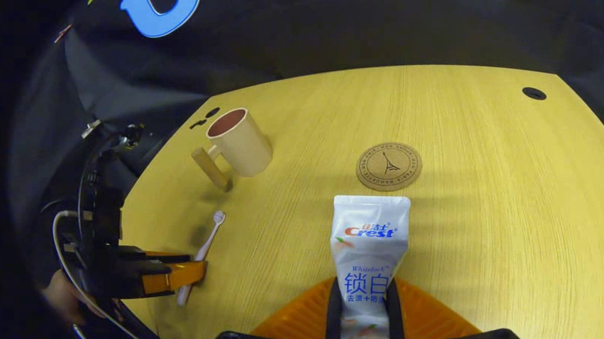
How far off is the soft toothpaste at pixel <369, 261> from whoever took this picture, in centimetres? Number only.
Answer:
12.3
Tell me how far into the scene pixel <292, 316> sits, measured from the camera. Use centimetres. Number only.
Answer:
9.4
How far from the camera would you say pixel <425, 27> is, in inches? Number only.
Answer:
15.2
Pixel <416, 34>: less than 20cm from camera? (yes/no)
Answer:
No.
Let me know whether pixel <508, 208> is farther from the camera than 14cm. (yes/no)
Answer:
Yes.
